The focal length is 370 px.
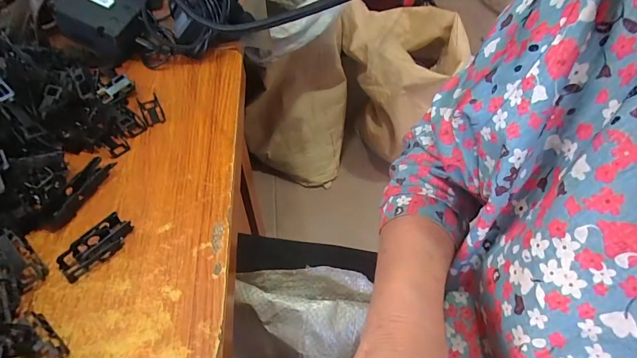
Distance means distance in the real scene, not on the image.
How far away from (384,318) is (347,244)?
0.70 meters

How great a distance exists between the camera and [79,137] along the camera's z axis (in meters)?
0.33

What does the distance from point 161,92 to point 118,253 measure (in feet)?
0.62

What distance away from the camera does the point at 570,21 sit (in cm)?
17.8

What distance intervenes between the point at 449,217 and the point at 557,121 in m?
0.10

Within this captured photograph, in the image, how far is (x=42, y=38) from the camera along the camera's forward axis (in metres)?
0.42

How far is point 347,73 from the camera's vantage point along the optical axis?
1.09 meters

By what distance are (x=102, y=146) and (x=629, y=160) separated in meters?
0.38

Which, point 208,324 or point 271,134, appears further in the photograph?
point 271,134

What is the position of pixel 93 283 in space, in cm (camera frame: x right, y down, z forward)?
(-15.5, 7.2, 25.3)

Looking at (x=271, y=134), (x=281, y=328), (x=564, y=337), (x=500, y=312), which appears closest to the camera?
(x=564, y=337)

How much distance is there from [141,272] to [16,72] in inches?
8.93

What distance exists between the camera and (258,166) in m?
1.12

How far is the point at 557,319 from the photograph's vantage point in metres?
0.19

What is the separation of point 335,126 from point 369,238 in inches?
13.53

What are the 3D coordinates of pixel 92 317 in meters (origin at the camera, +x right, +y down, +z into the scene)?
(-0.147, 0.090, 0.238)

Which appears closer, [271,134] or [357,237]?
[357,237]

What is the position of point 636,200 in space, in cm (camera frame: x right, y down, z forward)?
(14.0, 1.0, 16.3)

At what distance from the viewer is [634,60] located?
0.562 feet

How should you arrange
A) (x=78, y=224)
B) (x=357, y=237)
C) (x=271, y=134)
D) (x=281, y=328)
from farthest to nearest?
(x=271, y=134) → (x=357, y=237) → (x=281, y=328) → (x=78, y=224)

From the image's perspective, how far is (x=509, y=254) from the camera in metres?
0.23

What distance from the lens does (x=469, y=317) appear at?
284mm

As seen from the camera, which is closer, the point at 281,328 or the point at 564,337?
the point at 564,337
